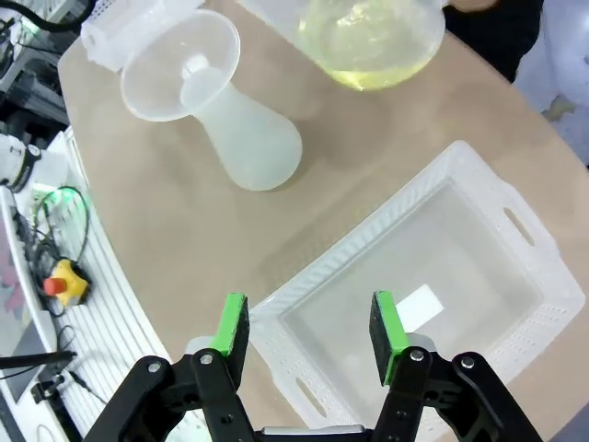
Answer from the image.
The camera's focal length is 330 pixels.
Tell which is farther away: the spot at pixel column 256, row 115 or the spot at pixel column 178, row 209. the spot at pixel column 178, row 209
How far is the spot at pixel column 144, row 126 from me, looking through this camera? 495 mm
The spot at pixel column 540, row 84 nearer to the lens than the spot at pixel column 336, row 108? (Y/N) N
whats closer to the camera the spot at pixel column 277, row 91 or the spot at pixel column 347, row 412 the spot at pixel column 347, row 412
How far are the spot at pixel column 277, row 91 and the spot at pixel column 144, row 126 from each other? 232 mm
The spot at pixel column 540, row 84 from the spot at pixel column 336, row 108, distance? 1351 mm
